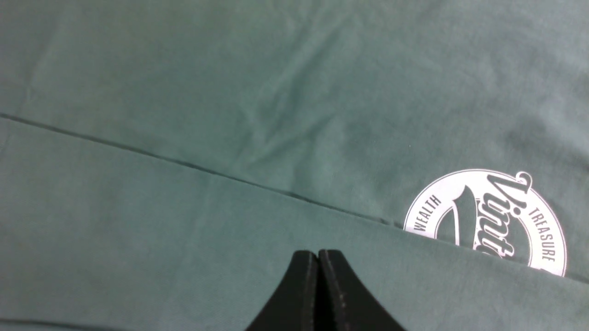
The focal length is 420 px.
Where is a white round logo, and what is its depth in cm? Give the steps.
Location: (479, 209)
Edge pixels: (483, 252), (506, 174)
Span in the image = sqrt((506 - 483)**2 + (252 - 174)**2) = 81 px
True span ~ 4.4 cm
Depth = focal length * true span / span in the image = 420 * 4.4 / 81 = 22.8 cm
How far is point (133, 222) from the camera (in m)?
0.248
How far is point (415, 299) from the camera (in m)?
0.214
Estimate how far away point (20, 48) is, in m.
0.293
